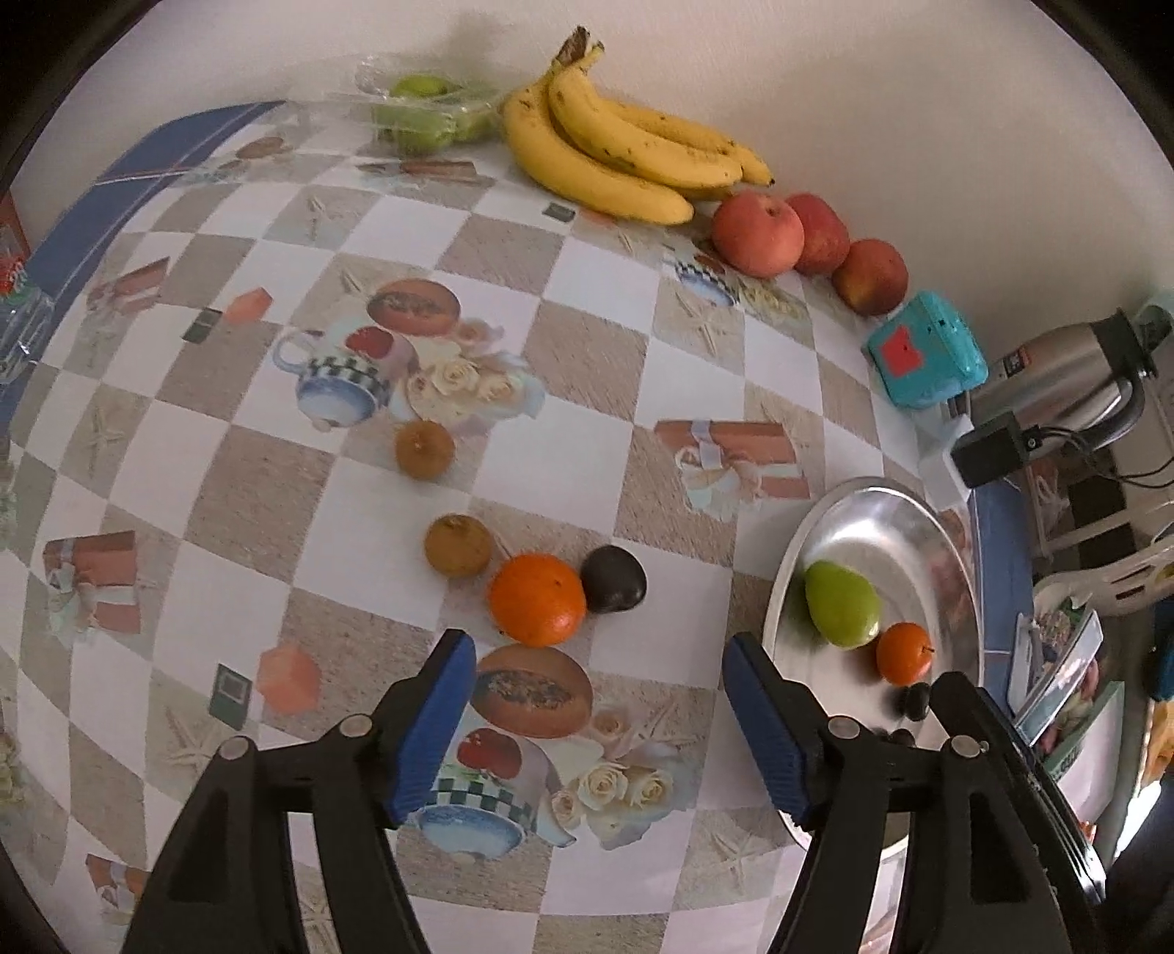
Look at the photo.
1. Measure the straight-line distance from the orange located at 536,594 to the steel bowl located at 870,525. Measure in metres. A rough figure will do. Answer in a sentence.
In the real scene, the orange located at 536,594 and the steel bowl located at 870,525 are separated by 0.22 m, point to point.
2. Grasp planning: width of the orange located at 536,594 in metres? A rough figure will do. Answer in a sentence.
Width-wise, the orange located at 536,594 comes in at 0.04 m.
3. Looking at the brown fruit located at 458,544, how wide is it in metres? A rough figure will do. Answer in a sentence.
To fit around the brown fruit located at 458,544, the fingers should spread 0.03 m.
